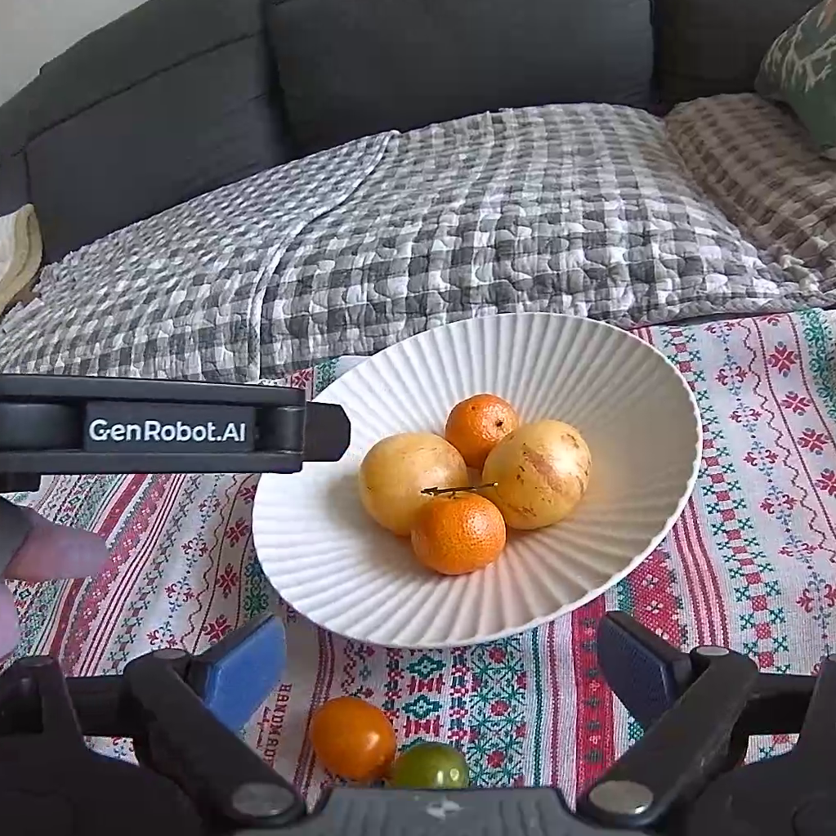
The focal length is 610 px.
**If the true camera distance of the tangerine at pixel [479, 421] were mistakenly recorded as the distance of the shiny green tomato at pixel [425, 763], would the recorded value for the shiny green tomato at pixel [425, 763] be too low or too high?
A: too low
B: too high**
B

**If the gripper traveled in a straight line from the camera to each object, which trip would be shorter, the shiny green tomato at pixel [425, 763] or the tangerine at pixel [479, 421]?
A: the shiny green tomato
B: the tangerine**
A

